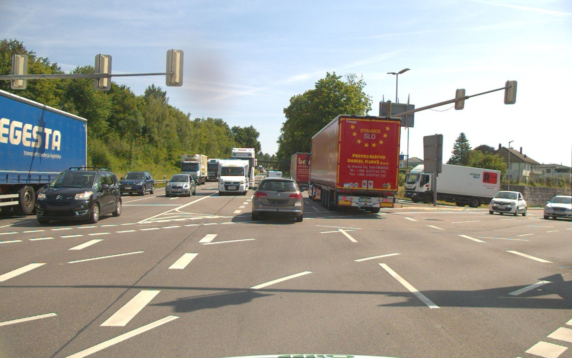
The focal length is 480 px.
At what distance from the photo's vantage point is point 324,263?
28.2 ft

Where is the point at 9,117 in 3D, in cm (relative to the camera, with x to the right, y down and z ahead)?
(-918, -181, 1572)

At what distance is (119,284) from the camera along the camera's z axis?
6640mm

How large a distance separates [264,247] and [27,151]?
36.6ft

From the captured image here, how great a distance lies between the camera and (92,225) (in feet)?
47.4

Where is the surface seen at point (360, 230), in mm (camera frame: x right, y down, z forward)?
(2067, 1538, 14329)

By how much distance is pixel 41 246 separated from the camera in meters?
10.1

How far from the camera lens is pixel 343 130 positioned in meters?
19.4

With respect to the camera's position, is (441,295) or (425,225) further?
(425,225)

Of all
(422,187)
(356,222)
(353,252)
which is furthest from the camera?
(422,187)

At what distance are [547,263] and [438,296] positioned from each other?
454cm

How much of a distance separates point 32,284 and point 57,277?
47cm

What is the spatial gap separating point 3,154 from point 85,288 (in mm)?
11140

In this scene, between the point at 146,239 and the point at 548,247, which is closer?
the point at 146,239

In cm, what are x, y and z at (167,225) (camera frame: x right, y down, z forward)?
(-361, 138, 1407)

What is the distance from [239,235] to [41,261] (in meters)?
4.89

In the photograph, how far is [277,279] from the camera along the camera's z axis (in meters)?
7.23

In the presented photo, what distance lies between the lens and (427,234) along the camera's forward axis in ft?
45.2

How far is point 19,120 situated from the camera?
53.6 ft

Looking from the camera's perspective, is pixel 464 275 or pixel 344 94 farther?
pixel 344 94

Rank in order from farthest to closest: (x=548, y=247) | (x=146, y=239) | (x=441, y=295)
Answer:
1. (x=548, y=247)
2. (x=146, y=239)
3. (x=441, y=295)

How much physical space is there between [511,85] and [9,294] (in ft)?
72.6

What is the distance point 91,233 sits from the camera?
12.3 meters
